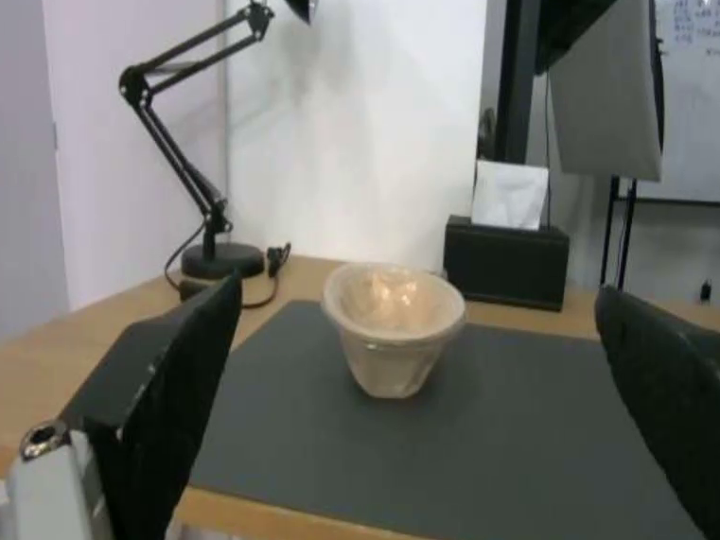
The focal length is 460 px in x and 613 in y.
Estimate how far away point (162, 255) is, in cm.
102.2
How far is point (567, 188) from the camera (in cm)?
281.1
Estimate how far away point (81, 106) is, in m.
1.001
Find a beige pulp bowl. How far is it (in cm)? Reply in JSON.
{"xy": [396, 315], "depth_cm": 56.1}
